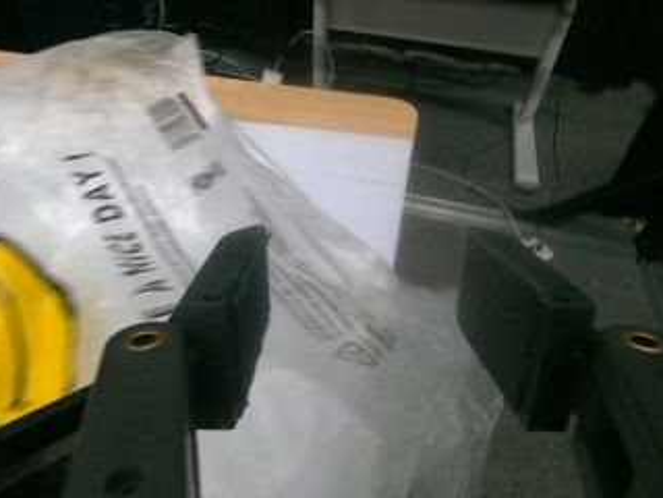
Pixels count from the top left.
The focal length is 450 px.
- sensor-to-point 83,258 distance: 0.24 meters
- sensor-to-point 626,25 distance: 1.56 meters
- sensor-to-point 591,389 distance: 0.07 meters
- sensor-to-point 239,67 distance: 1.75 meters
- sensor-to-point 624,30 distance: 1.57 meters
